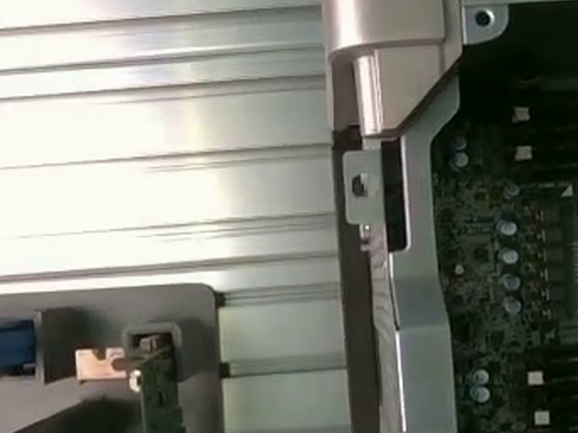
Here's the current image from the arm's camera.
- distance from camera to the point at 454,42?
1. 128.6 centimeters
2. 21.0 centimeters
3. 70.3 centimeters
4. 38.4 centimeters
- 2
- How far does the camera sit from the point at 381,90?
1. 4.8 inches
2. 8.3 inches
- 2
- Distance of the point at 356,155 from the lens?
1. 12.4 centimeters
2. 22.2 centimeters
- 2
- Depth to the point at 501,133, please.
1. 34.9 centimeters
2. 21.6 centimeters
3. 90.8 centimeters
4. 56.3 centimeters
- 1
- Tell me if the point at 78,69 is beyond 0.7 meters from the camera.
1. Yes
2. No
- 2
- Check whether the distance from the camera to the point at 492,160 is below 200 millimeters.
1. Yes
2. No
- 2
